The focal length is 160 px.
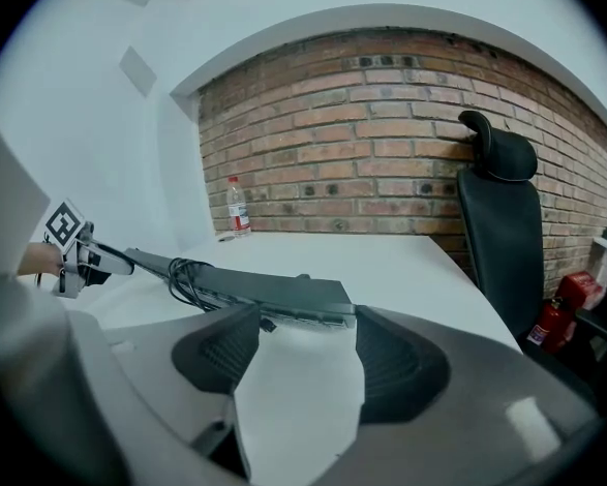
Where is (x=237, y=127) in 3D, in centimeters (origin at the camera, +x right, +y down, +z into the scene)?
(-25.9, -44.0, 48.9)

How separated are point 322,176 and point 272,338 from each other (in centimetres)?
44.7

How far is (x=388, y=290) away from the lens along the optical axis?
0.239 metres

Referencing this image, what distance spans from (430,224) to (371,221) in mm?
190

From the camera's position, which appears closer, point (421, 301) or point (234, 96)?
point (421, 301)

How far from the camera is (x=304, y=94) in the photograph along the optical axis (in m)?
0.377

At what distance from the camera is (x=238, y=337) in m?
0.073

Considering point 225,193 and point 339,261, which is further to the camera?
point 225,193

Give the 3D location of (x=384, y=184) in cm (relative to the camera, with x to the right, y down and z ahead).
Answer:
(23.9, -17.1, 41.1)

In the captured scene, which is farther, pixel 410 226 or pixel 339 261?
pixel 410 226

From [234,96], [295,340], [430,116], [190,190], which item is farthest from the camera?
[190,190]

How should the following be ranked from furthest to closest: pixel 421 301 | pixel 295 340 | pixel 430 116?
1. pixel 430 116
2. pixel 421 301
3. pixel 295 340

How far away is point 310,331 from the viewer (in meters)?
0.173

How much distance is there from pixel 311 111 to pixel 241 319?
1.819ft

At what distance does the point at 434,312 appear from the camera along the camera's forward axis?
0.571ft

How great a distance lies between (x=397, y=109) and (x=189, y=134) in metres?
0.818

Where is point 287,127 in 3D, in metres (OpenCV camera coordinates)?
(-0.053, -0.378, 0.437)

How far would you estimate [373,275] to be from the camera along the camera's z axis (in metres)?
0.283

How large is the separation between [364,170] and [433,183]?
21.4 centimetres

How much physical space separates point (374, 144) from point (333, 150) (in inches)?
4.90

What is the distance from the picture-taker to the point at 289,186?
51.1 centimetres

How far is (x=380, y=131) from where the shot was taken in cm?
35.8

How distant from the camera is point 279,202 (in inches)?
21.44
